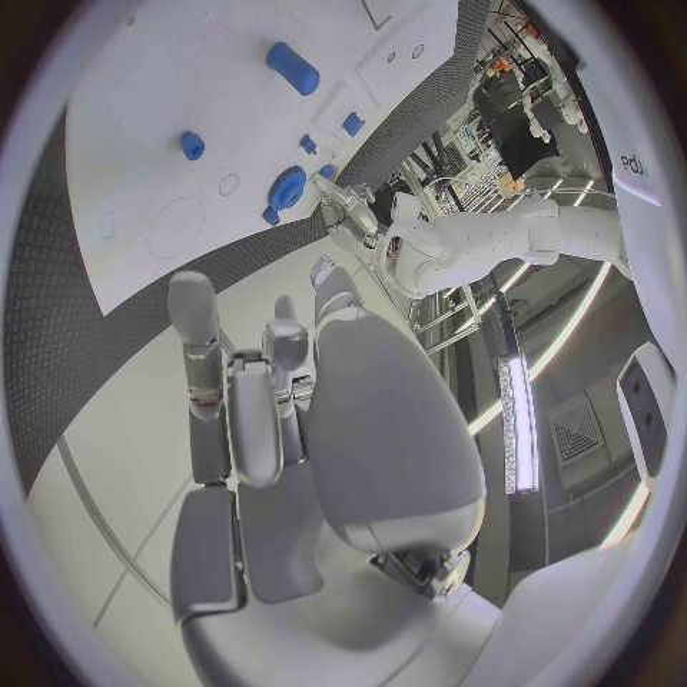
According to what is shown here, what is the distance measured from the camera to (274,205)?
241 mm

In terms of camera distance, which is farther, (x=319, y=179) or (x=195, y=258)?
(x=319, y=179)

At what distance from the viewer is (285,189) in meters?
0.230

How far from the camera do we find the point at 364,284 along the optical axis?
1361 mm

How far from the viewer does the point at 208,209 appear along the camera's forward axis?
163 millimetres

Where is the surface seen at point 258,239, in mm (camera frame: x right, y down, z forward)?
(-148, -158, 328)

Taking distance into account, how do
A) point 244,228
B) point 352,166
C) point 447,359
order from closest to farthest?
point 244,228
point 352,166
point 447,359

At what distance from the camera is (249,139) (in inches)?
5.20

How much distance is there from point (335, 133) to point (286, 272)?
1.072 meters

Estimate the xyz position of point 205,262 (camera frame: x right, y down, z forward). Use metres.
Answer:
(-0.194, -0.096, 0.238)

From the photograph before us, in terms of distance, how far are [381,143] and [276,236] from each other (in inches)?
11.41

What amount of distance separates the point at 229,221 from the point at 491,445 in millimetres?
2722

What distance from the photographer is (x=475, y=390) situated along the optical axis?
2132mm

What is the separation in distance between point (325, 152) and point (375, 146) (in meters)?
0.178

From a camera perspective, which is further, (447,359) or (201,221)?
(447,359)

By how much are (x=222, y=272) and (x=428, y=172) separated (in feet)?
2.715

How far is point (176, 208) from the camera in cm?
12.5

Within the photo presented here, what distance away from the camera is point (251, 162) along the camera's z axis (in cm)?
15.9

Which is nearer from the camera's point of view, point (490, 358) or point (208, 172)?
point (208, 172)

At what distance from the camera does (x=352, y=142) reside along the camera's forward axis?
0.257 meters

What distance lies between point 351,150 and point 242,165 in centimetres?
22.4

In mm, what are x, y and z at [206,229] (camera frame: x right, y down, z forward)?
(-155, -109, 185)

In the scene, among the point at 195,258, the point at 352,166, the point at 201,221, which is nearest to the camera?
the point at 201,221
